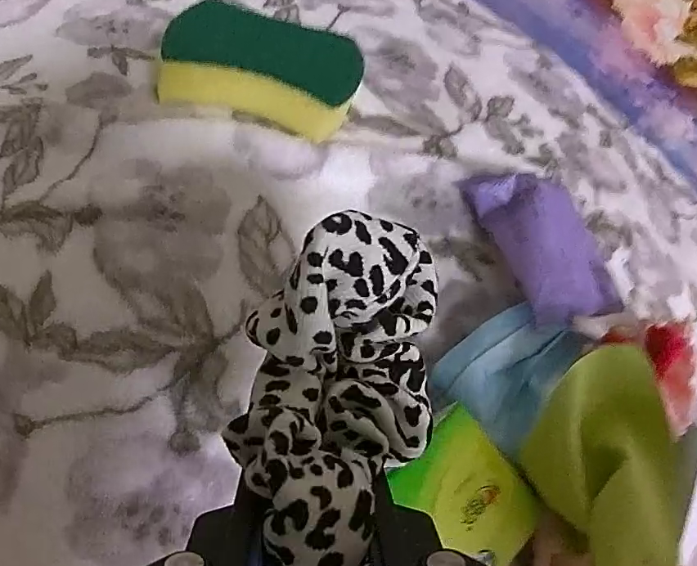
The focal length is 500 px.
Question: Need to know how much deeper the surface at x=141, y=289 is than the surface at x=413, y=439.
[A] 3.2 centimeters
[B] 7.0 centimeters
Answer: B

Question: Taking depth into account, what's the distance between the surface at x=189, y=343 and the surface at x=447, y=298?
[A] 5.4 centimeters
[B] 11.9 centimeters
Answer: B

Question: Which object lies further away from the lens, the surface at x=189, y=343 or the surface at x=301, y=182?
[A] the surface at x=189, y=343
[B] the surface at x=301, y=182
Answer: B

